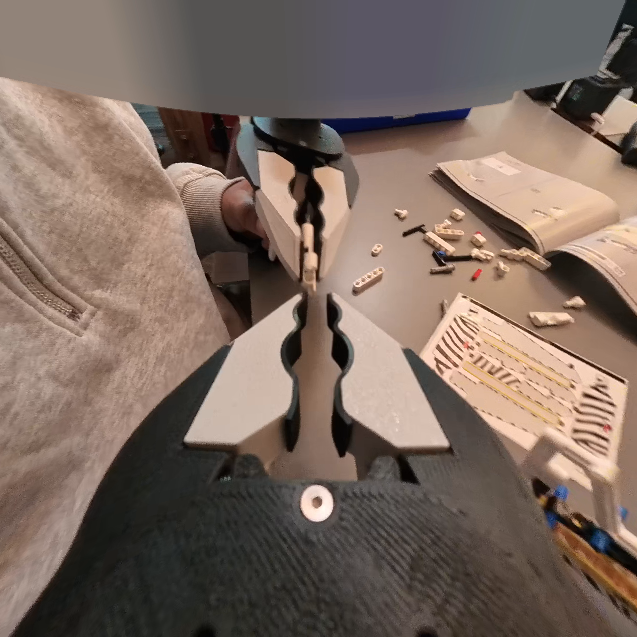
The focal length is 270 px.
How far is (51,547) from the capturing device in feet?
0.439

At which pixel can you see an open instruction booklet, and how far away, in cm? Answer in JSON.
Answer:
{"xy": [517, 200], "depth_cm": 32.2}

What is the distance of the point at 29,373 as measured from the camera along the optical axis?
131 millimetres

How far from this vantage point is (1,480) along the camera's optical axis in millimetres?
116

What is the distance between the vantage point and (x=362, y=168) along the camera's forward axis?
39.8 cm

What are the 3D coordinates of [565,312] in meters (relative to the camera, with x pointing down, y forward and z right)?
(-0.006, 0.257, 0.237)

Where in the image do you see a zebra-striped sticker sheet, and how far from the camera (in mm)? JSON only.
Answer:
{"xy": [517, 379], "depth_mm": 218}

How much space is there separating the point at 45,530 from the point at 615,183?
26.35 inches

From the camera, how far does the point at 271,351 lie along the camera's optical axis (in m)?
0.091

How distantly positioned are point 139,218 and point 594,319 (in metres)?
0.412

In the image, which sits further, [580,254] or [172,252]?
[580,254]

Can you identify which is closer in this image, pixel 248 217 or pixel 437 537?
pixel 437 537

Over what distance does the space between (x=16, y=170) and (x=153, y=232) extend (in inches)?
3.18

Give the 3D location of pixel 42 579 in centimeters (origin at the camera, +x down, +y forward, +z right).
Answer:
(12.5, 12.8, -13.2)

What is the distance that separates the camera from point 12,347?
0.414 feet

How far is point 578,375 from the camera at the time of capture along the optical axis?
0.220 m

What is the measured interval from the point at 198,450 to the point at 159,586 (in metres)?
0.025

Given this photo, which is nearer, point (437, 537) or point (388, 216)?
point (437, 537)

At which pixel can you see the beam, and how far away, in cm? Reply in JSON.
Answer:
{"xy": [309, 256], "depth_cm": 15.1}

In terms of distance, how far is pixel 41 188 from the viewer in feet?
0.508
